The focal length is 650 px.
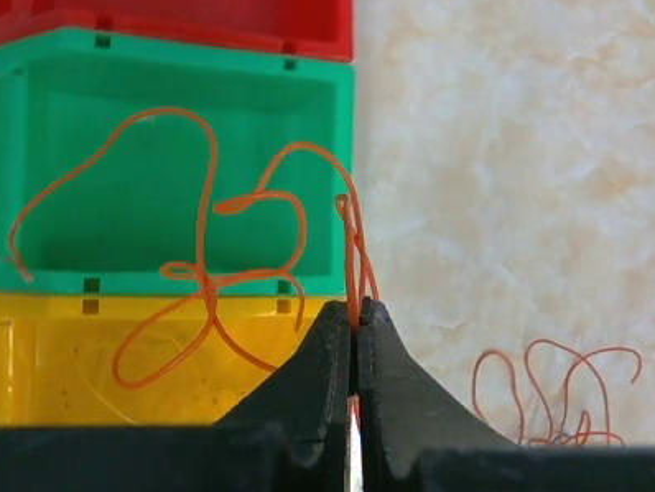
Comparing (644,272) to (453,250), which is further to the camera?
(644,272)

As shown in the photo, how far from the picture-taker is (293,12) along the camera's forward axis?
1.302ft

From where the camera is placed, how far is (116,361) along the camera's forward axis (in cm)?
34.4

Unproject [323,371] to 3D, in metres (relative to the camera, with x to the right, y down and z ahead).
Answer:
(-0.001, 0.019, 0.100)

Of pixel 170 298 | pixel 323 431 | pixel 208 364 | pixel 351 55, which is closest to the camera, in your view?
pixel 323 431

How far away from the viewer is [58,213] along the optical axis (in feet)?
1.19

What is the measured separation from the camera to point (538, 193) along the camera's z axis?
0.46 m

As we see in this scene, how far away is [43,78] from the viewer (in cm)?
33.4

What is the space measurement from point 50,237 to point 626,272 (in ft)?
1.31

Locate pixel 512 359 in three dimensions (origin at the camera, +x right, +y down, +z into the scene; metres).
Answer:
(0.130, 0.079, 0.446)

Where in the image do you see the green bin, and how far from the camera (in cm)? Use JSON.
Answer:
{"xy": [65, 193], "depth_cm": 36.2}

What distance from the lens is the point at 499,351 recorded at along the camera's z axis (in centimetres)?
44.4

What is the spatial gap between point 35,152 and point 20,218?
0.129 ft

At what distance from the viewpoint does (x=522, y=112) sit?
458 mm

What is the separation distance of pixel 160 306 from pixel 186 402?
0.09 meters

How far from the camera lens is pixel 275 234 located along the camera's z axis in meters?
0.40

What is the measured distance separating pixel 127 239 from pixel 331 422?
314mm

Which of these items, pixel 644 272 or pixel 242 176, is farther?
pixel 644 272
